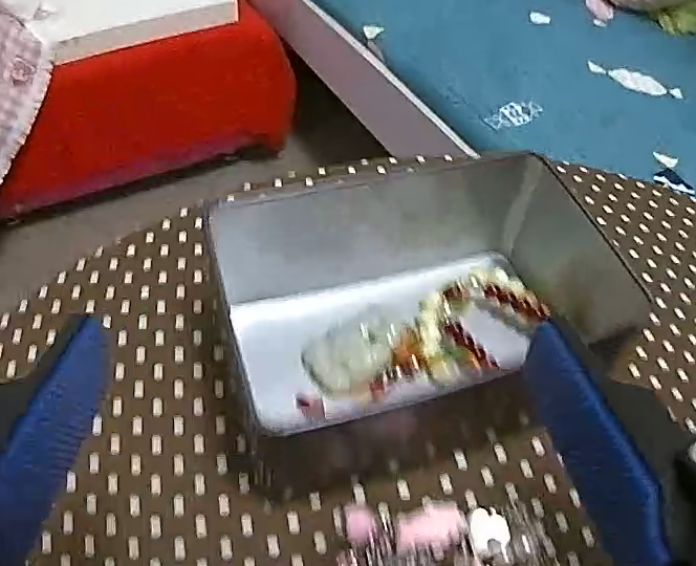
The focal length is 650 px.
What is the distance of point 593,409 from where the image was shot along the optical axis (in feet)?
0.303

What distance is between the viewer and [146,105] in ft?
3.711

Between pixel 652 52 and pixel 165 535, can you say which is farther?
pixel 652 52

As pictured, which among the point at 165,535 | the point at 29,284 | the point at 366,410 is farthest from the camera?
the point at 29,284

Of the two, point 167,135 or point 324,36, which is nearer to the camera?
point 324,36

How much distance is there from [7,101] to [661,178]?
40.84 inches

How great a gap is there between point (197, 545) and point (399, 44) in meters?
0.914

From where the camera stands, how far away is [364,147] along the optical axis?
1468 millimetres

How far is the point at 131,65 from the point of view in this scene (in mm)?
1058

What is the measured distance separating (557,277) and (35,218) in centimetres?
121.2

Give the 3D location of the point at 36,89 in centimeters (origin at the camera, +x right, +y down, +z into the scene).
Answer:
(-53.7, -31.4, 97.8)

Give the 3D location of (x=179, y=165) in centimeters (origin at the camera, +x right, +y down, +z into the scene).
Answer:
(-34.8, -23.8, 128.6)

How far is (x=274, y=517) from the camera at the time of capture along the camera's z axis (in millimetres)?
224

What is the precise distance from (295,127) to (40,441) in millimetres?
1462

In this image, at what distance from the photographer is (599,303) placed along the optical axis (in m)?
0.241

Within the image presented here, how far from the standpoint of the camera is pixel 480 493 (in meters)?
0.235

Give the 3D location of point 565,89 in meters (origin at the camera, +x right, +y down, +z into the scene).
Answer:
(0.342, -0.289, 0.931)

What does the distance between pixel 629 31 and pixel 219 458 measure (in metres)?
1.161

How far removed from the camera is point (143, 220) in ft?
4.129

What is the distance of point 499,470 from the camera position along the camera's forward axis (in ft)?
0.793

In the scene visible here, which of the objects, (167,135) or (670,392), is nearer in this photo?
(670,392)

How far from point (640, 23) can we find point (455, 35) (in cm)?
42.9

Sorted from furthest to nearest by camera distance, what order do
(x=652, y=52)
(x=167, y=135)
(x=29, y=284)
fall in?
(x=167, y=135), (x=29, y=284), (x=652, y=52)
